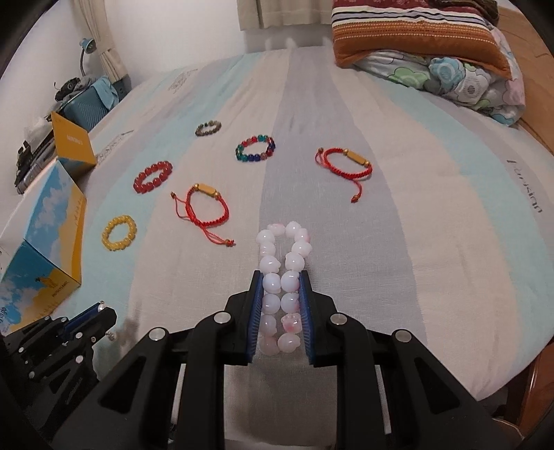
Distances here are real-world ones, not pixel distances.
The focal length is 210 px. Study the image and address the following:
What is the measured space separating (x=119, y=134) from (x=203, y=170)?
55.6 centimetres

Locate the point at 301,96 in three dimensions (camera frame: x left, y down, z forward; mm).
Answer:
(-44, -314, 449)

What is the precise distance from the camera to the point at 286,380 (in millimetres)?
131

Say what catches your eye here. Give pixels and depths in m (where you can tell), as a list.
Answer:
- pale pink bead bracelet (282, 249)
- striped bedsheet (398, 242): 0.189 m

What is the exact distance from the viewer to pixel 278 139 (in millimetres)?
317

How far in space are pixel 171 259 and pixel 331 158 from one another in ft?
0.766

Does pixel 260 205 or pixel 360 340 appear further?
pixel 260 205

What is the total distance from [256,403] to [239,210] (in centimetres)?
19.1

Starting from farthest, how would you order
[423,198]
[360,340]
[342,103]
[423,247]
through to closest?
[342,103] → [423,198] → [423,247] → [360,340]

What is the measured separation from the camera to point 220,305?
17.3cm

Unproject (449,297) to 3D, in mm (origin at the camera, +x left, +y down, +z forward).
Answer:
(-156, 67, 147)

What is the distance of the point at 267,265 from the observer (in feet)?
0.389

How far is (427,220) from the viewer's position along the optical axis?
19.9cm

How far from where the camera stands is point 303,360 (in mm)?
140

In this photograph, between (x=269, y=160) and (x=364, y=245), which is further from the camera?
(x=269, y=160)

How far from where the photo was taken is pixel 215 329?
0.068 m

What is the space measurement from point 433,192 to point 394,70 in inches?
24.27

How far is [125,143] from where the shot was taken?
17.61 inches
